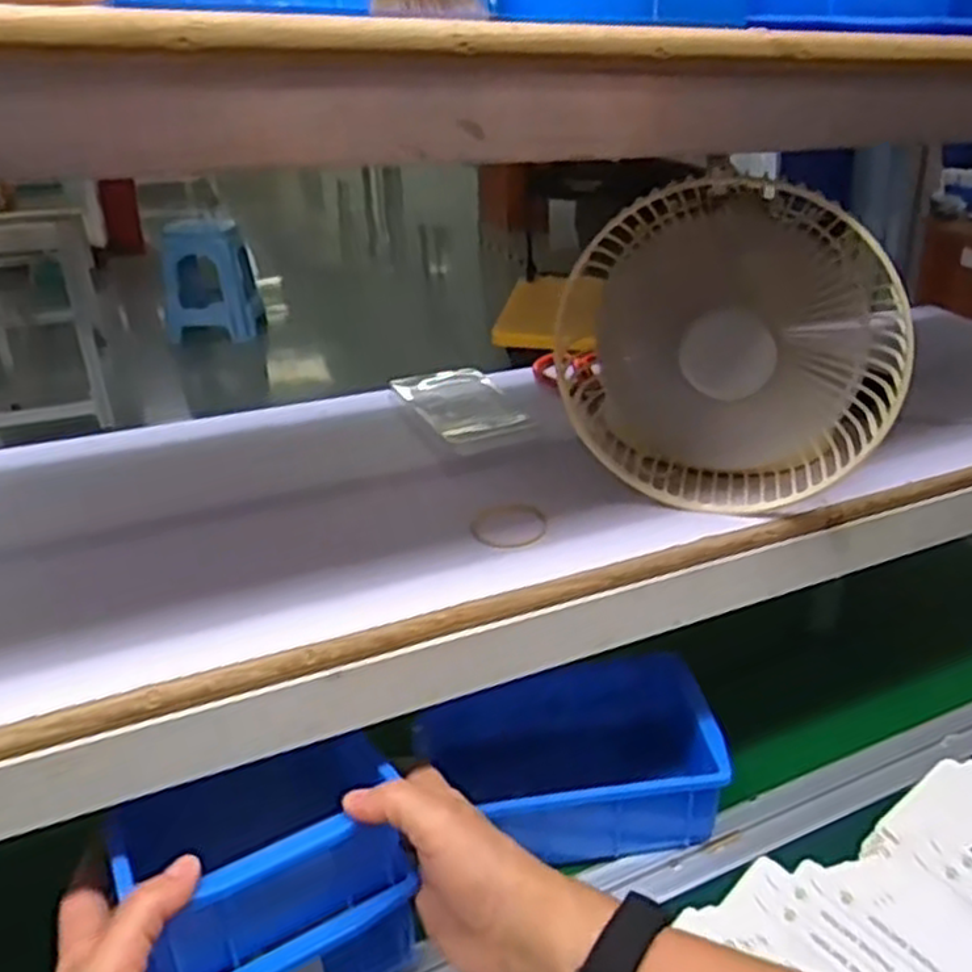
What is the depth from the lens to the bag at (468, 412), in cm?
67.9
